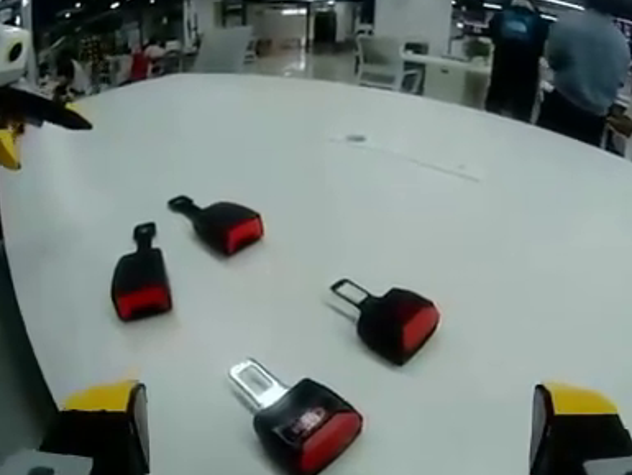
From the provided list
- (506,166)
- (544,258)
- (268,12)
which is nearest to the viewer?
(544,258)

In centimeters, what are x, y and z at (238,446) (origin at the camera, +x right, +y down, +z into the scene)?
(-4.8, 12.6, 18.0)

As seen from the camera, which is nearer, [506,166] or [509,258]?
[509,258]

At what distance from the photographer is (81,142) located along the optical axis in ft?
2.53

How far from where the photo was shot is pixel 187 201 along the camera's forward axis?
1.434ft

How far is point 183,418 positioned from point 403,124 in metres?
0.81

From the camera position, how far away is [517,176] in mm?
558

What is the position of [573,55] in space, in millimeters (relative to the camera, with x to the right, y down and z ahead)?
(1393, -1001, 1301)

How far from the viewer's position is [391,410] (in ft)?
0.67

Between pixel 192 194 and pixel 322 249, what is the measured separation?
8.72 inches

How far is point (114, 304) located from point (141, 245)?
107 mm

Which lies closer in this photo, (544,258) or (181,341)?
(181,341)

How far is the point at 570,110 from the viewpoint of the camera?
146.1cm

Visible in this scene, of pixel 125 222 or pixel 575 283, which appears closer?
pixel 575 283

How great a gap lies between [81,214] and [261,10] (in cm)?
669.0

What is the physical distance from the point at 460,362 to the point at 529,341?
7.2 cm

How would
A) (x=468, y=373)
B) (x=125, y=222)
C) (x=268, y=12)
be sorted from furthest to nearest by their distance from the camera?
1. (x=268, y=12)
2. (x=125, y=222)
3. (x=468, y=373)

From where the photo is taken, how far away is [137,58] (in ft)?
12.70

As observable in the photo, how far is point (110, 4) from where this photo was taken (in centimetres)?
459.7

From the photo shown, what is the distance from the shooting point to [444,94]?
123.63 inches

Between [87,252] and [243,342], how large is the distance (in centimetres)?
24.2

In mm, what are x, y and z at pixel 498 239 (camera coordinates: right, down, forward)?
(219, 2, 378)

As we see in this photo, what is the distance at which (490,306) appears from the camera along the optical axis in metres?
0.28
